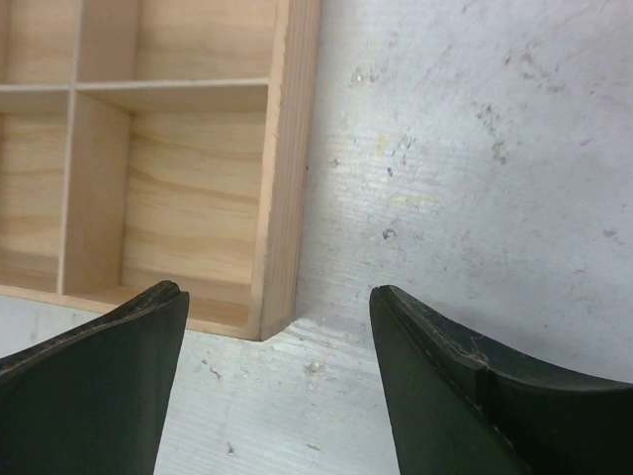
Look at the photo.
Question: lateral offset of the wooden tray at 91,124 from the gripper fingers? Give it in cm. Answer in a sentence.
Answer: Measured left/right from the fingertips, the wooden tray at 91,124 sits 10.0 centimetres to the left.

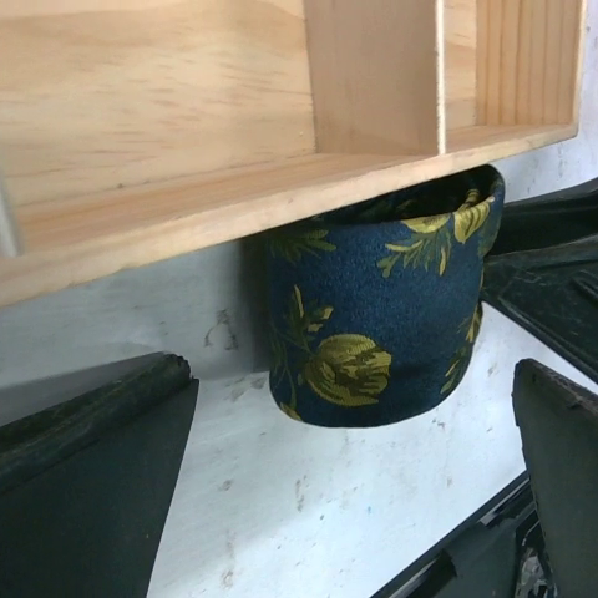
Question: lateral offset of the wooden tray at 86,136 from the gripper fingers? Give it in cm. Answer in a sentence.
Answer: Measured left/right from the fingertips, the wooden tray at 86,136 sits 5.8 centimetres to the left.

